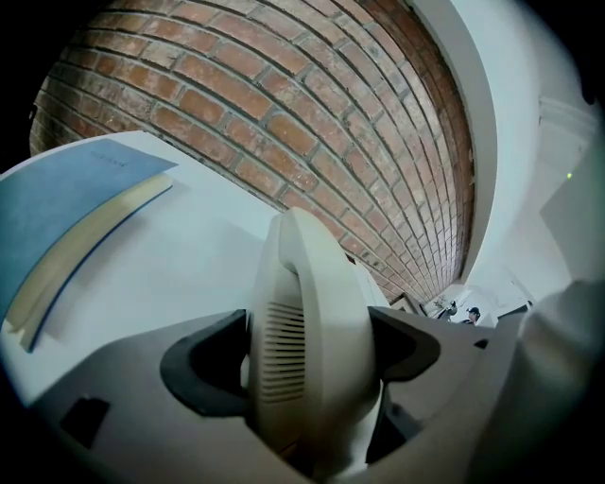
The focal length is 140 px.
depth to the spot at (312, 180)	32.7 cm
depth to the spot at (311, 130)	25.9 cm
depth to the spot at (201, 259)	11.9 cm
